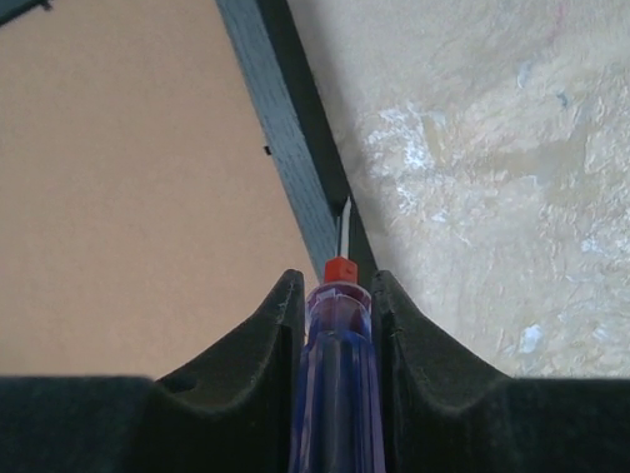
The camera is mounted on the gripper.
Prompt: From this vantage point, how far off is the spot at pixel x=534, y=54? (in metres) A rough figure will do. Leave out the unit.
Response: 0.20

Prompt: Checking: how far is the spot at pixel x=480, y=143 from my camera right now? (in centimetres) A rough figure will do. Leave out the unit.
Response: 22

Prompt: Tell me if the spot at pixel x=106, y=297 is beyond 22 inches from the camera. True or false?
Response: False

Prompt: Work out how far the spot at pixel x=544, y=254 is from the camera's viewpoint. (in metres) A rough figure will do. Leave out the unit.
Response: 0.22

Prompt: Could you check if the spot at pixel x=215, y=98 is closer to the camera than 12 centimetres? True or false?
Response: False

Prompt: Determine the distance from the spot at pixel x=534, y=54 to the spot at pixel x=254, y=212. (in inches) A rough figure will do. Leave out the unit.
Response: 5

